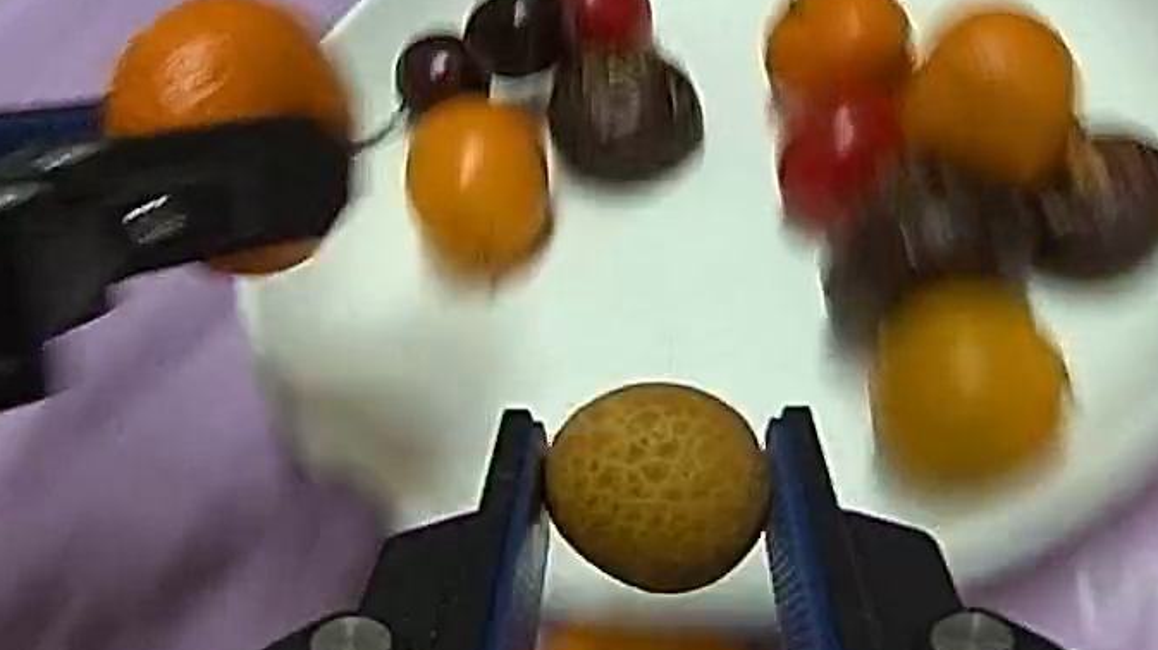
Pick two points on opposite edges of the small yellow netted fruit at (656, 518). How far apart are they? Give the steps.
Physical span ≈ 2.3 cm
Edge pixels: (656, 382), (656, 594)
Span in the image = 594 - 382 = 212 px
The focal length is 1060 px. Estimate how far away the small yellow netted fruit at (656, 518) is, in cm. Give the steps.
Depth = focal length · physical span / span in the image = 1060 · 2.3 / 212 = 11.5 cm
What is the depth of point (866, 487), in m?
0.199
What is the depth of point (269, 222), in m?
0.137
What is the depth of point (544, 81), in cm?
28.4
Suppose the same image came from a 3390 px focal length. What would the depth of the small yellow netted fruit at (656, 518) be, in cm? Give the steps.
Depth = focal length · physical span / span in the image = 3390 · 2.3 / 212 = 36.8 cm
